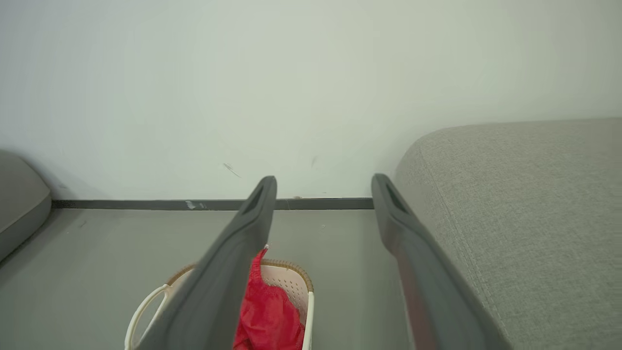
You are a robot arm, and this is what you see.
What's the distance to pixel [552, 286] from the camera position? ~6.9 inches
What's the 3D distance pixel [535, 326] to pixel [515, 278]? ~1.6 inches
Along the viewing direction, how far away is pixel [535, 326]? ~6.5 inches
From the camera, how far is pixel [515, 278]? ~7.7 inches
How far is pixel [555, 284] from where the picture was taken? ~6.9 inches
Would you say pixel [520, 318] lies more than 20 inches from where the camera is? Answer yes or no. no
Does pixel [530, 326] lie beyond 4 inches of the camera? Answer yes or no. yes
